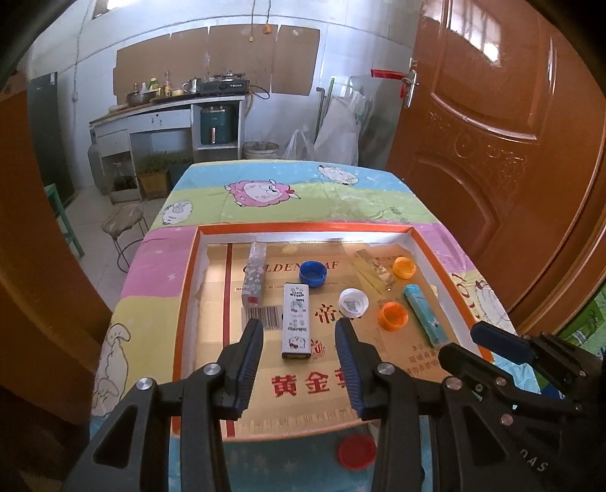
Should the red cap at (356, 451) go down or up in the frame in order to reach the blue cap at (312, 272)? up
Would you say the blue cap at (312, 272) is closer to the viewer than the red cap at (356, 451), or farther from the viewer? farther
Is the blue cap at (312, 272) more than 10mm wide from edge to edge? yep
